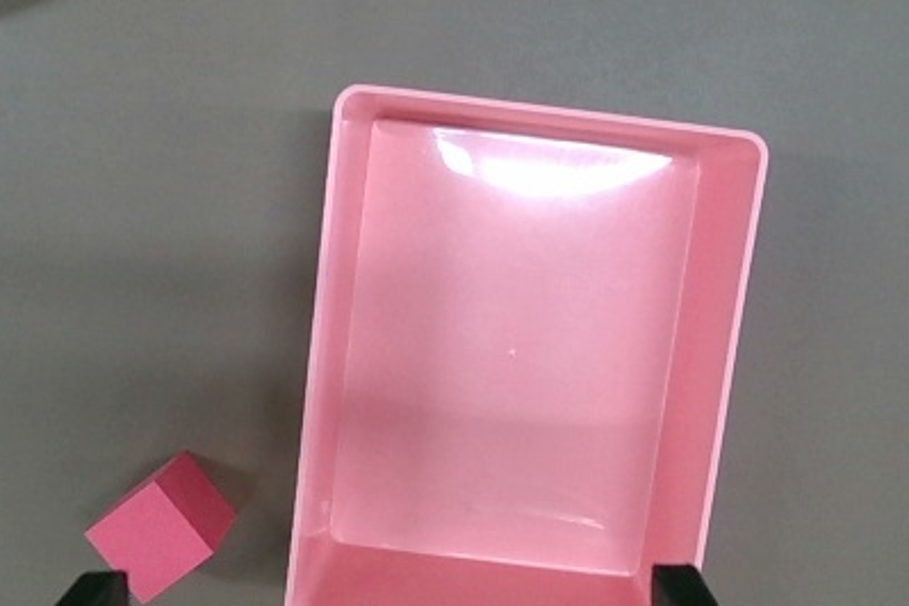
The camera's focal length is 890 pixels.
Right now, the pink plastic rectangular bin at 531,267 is 43.2 cm from the gripper tips.
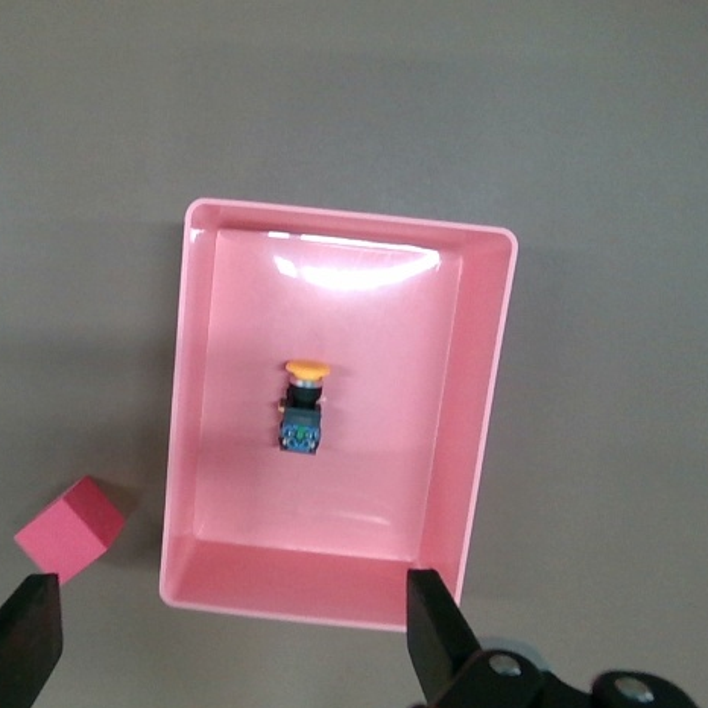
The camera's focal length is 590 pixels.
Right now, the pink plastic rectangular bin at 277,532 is 41.2 cm from the gripper tips.
